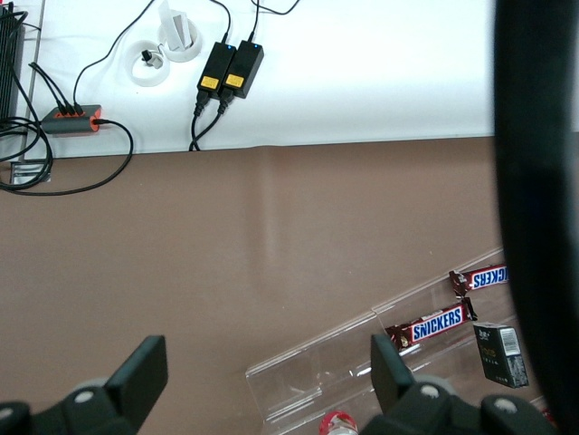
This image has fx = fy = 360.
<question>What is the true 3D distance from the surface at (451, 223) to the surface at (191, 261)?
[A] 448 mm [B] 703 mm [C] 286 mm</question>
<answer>A</answer>
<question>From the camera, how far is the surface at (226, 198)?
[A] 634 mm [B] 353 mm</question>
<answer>A</answer>
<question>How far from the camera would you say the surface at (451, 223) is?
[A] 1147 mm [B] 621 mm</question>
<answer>B</answer>
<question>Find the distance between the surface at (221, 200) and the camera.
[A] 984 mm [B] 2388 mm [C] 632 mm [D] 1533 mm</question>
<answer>C</answer>
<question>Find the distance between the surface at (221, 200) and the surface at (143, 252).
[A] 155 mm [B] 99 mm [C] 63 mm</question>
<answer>A</answer>
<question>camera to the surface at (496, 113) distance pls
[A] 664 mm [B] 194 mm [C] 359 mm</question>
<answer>A</answer>
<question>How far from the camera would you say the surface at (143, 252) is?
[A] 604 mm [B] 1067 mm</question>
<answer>A</answer>
